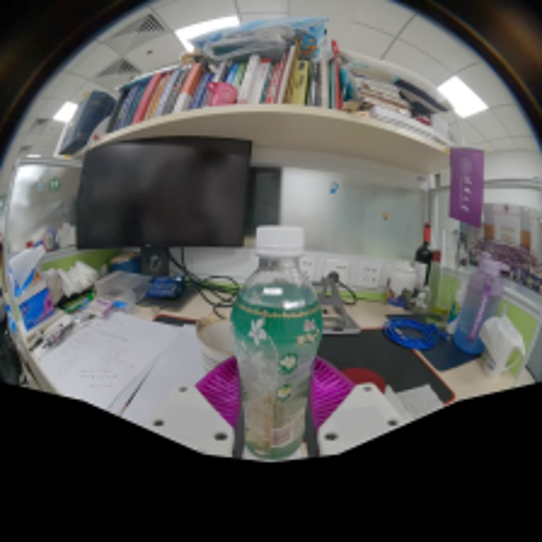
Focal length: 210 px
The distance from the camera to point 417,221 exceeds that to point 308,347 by 52.1cm.
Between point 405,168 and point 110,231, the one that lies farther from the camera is point 405,168.
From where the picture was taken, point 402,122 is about 32.4cm away.
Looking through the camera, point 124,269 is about 55.4cm away.
